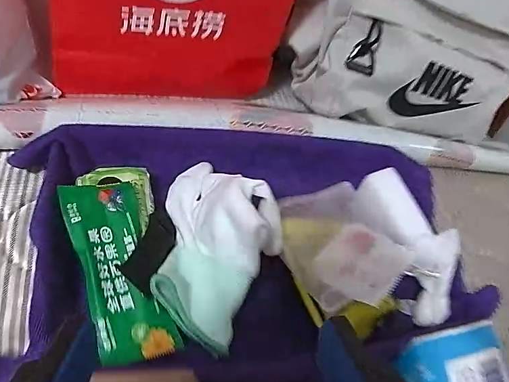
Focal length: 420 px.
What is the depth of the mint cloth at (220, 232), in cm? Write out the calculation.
True size ≈ 11.2 cm
Edge pixels: (189, 336), (238, 174)
Size in pixels = √((238 − 189)² + (336 − 174)²) = 169 px
Depth = focal length × true size ÷ size in pixels = 420 × 11.2 ÷ 169 = 27.8 cm
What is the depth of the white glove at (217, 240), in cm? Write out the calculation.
True size ≈ 11.1 cm
Edge pixels: (188, 336), (238, 175)
Size in pixels = √((238 − 188)² + (336 − 175)²) = 169 px
Depth = focal length × true size ÷ size in pixels = 420 × 11.1 ÷ 169 = 27.6 cm
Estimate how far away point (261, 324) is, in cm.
28.4
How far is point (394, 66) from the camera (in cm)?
39.2
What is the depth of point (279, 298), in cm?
29.9
